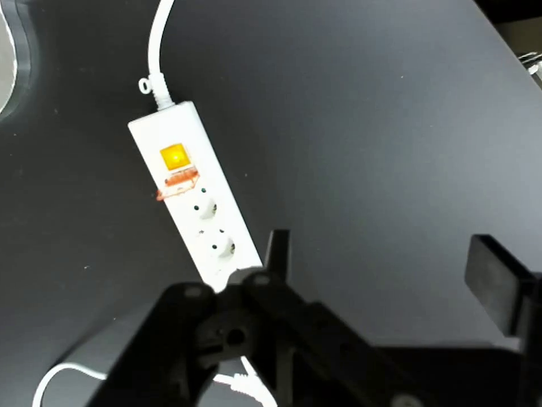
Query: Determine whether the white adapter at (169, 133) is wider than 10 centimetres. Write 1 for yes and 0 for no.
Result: 0
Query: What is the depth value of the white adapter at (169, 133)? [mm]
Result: 348 millimetres.
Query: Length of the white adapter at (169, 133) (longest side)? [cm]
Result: 17.1 centimetres.
